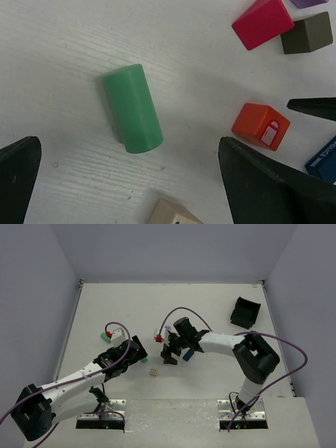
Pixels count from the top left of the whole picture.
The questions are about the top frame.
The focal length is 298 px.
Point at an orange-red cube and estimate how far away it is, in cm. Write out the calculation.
Location: (260, 127)
Edges: (239, 113), (282, 136)
Apparent span = sqrt((282 - 239)**2 + (136 - 113)**2) = 49 px
True span ~ 3.9 cm
Distance = focal length * true span / apparent span = 298 * 3.9 / 49 = 23.7 cm
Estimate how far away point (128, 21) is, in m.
0.221
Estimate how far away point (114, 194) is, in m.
0.230
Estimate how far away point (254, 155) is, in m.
0.112
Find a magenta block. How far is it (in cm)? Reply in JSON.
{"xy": [261, 17], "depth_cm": 24.4}
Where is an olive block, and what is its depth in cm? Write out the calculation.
Location: (305, 32)
Edges: (302, 20), (312, 51)
Apparent span = sqrt((312 - 302)**2 + (51 - 20)**2) = 33 px
True span ~ 2.8 cm
Distance = focal length * true span / apparent span = 298 * 2.8 / 33 = 25.3 cm
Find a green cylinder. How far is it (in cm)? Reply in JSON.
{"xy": [134, 109], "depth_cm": 20.0}
